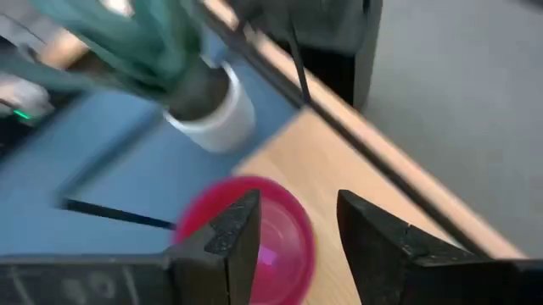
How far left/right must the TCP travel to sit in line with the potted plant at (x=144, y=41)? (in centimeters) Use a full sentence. The side offset from the fingertips to the potted plant at (x=144, y=41) works out to 11.5 cm left.
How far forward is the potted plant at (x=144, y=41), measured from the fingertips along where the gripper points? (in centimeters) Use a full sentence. The approach depth from the fingertips to the potted plant at (x=144, y=41) is about 14.5 cm.
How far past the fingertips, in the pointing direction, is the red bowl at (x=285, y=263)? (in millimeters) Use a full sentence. The approach depth from the fingertips to the red bowl at (x=285, y=263) is about 86 mm.
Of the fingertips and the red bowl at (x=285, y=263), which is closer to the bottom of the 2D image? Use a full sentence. The red bowl at (x=285, y=263) is nearer the bottom of the 2D image than the fingertips.
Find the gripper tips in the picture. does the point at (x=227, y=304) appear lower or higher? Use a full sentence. In the picture, the point at (x=227, y=304) appears lower than the gripper tips.
